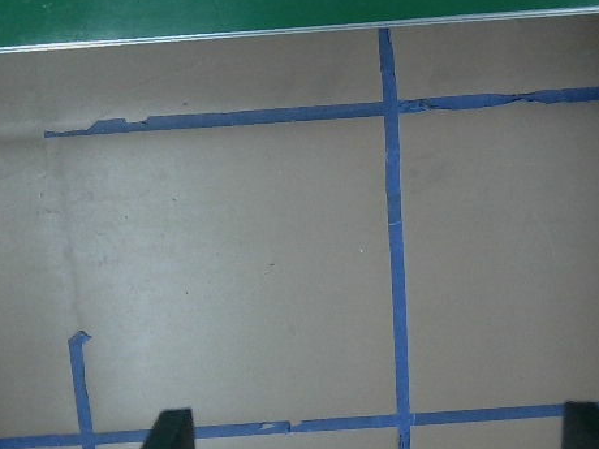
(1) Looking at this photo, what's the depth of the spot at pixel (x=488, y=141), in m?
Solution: The range from the camera to the spot at pixel (x=488, y=141) is 0.431m.
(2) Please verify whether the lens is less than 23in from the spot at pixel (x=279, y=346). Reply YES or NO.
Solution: YES.
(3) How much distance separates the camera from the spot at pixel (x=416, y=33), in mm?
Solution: The camera is separated from the spot at pixel (x=416, y=33) by 419mm.
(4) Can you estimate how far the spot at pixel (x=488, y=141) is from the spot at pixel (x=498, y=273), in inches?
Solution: The distance of the spot at pixel (x=498, y=273) from the spot at pixel (x=488, y=141) is about 4.0in.
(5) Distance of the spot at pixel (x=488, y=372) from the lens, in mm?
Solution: The range from the camera to the spot at pixel (x=488, y=372) is 463mm.
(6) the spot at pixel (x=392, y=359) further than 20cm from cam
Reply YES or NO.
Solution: YES.
